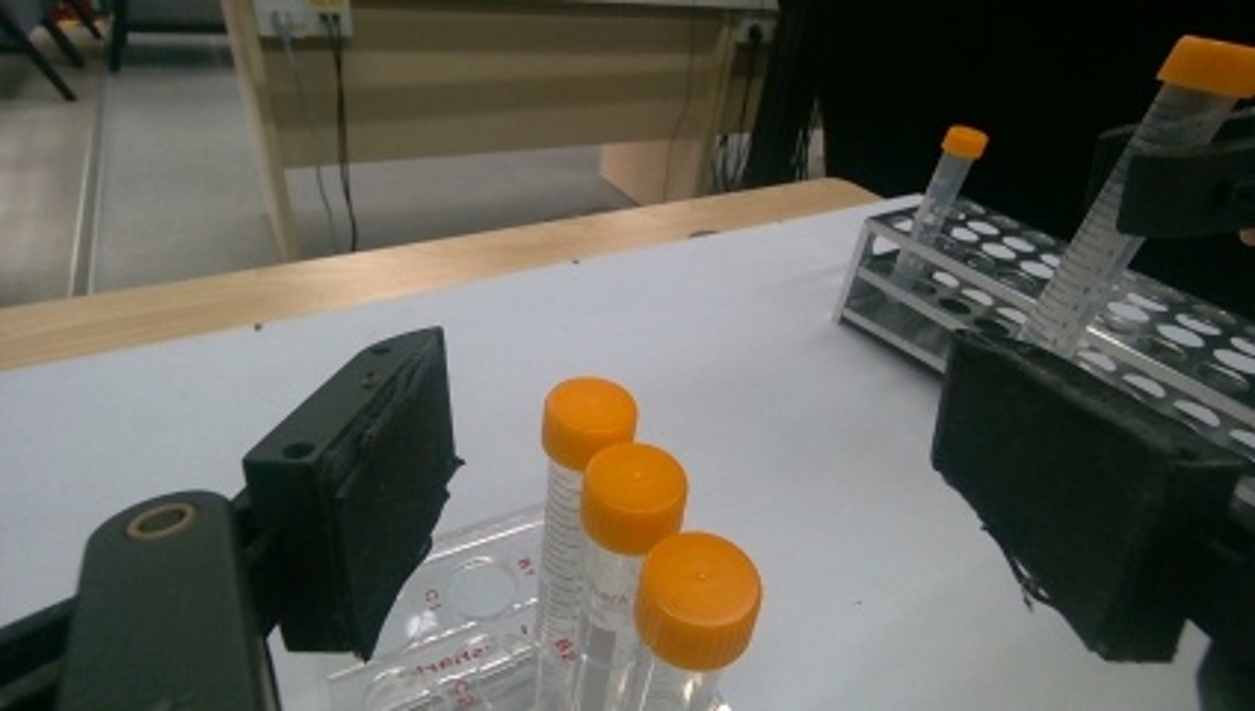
From where the picture was taken, the orange cap located at (700, 596) is about one hundred four millimetres away.
The estimated width of the orange cap located at (700, 596) is nineteen millimetres.
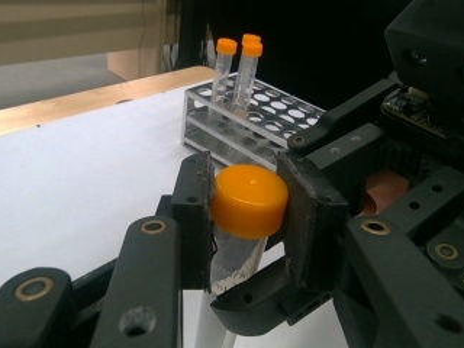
From where the picture was taken, the orange cap located at (251, 195) is about ninety-two millimetres away.
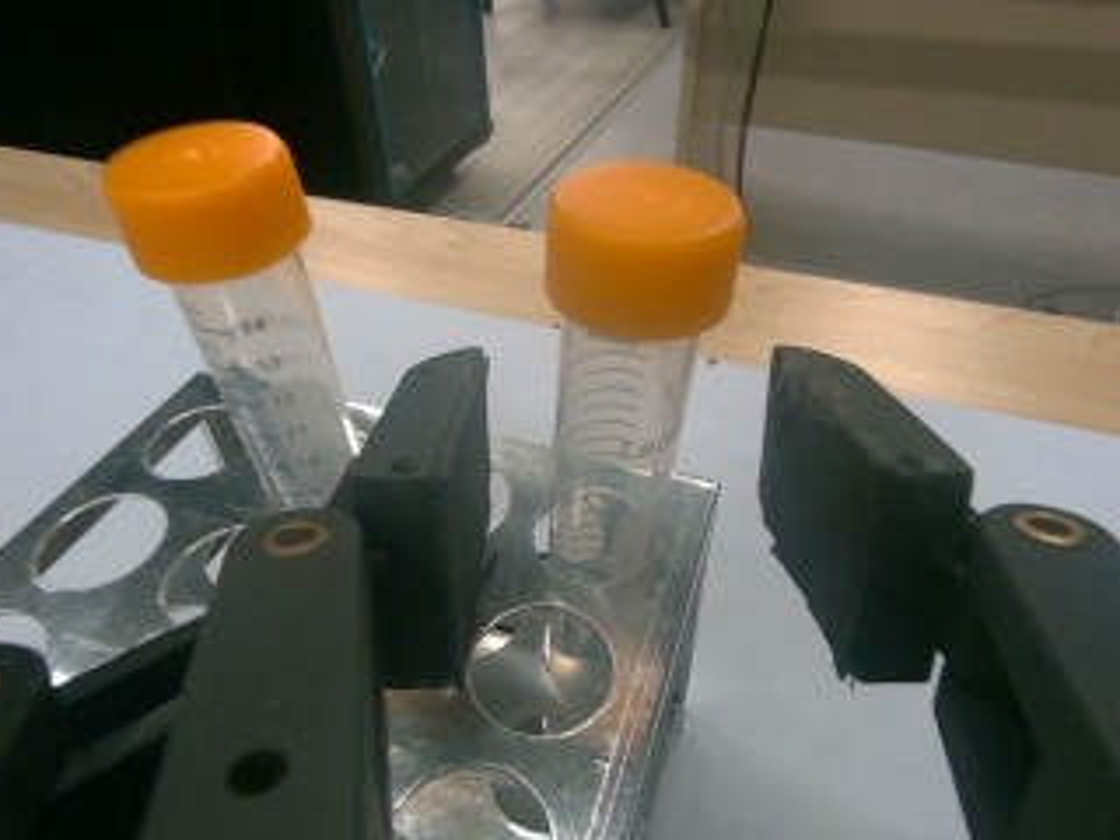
From where the picture was taken, the orange cap located at (204, 197) is about eighty-two millimetres away.
